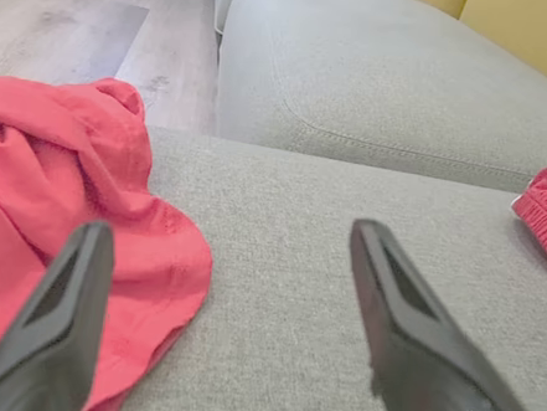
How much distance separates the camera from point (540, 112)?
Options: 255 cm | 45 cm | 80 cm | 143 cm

80 cm

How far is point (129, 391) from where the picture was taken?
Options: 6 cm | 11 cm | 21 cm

21 cm

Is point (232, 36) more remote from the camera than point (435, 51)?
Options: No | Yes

Yes

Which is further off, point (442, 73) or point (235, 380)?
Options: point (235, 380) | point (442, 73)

point (442, 73)

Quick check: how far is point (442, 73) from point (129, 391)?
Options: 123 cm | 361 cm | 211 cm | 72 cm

72 cm

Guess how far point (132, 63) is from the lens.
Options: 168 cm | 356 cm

168 cm

